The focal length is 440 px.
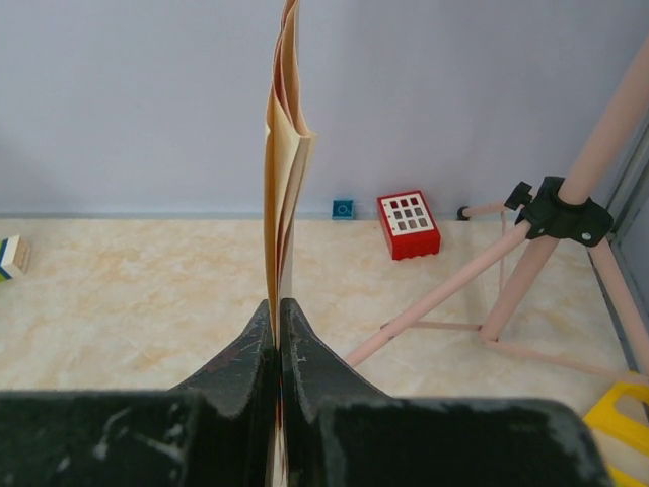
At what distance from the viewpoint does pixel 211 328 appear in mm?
561

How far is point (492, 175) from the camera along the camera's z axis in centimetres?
62.9

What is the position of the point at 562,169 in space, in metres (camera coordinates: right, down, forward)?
(0.318, -0.099, 0.612)

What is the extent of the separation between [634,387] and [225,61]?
0.576 m

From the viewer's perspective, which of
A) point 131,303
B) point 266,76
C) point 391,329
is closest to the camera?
point 391,329

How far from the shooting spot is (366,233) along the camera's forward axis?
2.130 ft

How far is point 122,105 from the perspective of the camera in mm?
605

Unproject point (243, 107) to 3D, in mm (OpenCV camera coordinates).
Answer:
(-111, -185, 591)

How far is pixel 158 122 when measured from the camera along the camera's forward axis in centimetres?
61.9

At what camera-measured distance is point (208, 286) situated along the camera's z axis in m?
0.609

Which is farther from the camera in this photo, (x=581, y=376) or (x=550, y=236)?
(x=581, y=376)

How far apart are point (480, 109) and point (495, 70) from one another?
0.050m

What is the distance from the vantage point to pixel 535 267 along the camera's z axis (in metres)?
0.377

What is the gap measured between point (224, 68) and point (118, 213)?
0.351 meters

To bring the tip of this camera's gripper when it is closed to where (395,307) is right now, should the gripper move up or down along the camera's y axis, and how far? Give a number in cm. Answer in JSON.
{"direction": "down", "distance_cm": 5.9}

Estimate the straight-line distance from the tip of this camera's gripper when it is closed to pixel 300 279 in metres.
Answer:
0.455

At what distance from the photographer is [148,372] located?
20.65 inches

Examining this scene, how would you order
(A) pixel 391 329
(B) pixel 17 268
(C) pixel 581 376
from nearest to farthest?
(A) pixel 391 329 → (C) pixel 581 376 → (B) pixel 17 268

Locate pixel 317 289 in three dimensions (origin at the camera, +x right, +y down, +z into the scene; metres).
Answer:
(-0.010, 0.062, 0.588)

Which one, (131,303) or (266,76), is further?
(131,303)

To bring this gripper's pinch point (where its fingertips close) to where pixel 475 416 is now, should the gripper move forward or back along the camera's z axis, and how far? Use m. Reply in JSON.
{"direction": "back", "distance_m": 0.114}

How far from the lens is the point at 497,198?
655 mm

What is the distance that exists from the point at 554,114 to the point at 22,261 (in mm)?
795

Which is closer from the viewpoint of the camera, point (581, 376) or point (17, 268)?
point (581, 376)

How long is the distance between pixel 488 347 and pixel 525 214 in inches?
8.77

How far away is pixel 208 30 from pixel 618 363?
59.5cm

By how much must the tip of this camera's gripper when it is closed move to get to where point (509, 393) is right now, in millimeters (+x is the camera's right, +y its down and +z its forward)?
(209, 136, 325)
